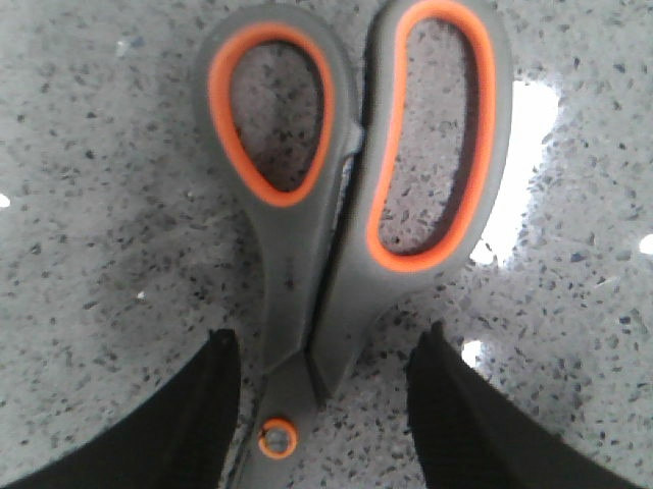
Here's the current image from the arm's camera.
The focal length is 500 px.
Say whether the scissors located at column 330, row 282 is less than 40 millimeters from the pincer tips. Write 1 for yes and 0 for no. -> 1
